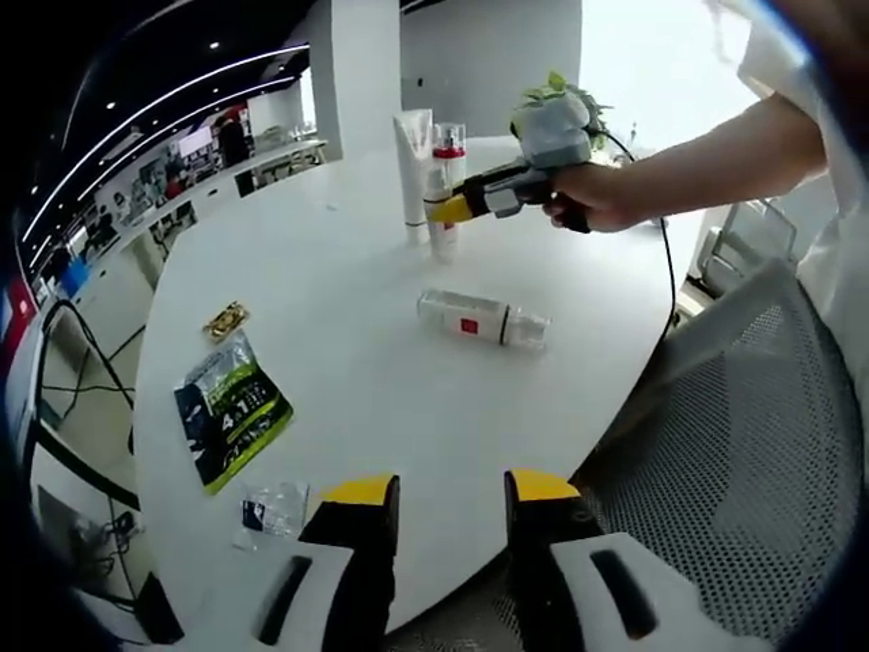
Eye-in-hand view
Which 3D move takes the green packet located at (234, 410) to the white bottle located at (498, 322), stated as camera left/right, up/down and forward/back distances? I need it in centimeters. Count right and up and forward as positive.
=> 23.8, 7.9, 4.3
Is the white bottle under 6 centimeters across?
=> Yes.
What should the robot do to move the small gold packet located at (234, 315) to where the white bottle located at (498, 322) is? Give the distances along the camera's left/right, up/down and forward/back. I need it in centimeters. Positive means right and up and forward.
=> 31.6, -1.7, -4.5
